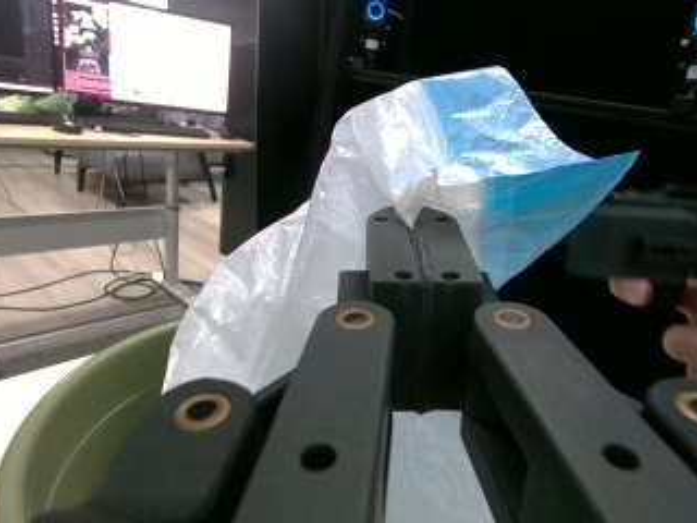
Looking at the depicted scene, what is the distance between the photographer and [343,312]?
0.250ft

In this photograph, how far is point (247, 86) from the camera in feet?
6.207

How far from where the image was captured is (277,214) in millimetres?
1941

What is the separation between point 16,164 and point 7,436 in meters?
4.329

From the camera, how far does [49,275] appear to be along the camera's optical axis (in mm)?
2216

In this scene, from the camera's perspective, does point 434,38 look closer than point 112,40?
Yes

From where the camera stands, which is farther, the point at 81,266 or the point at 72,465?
the point at 81,266

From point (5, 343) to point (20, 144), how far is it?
749mm

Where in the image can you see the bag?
(353, 208)

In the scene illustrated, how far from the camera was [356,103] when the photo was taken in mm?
1671

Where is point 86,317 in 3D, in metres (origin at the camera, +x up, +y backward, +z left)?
(-0.219, -1.923, 1.031)

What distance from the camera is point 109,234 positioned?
196.9cm

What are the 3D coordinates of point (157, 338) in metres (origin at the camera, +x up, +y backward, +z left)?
(-0.042, -0.262, 0.103)

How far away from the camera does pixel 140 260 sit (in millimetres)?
2501

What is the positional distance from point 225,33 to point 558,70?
1282 mm

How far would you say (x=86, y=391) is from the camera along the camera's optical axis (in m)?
0.221

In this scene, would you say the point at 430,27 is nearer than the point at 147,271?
Yes

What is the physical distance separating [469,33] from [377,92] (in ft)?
1.162

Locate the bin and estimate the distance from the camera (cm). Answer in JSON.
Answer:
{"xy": [81, 426], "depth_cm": 21.7}
